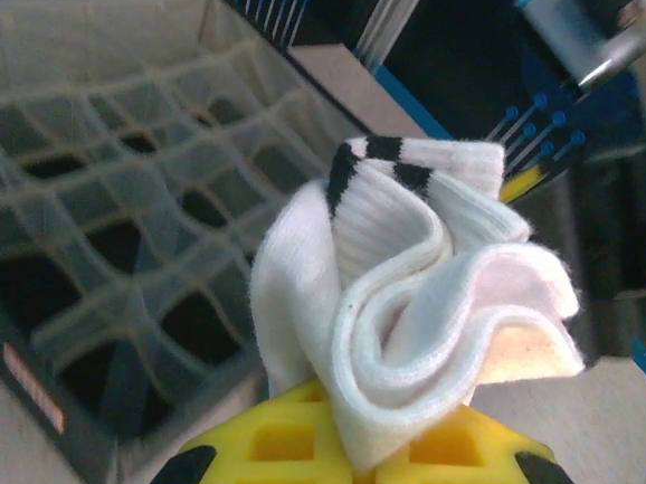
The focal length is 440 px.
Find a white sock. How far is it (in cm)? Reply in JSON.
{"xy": [400, 286], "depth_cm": 7.0}
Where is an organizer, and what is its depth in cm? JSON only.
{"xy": [162, 132], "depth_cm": 38.5}
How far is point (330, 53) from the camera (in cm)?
68.0
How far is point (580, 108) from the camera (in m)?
0.582
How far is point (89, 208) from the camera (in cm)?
31.7
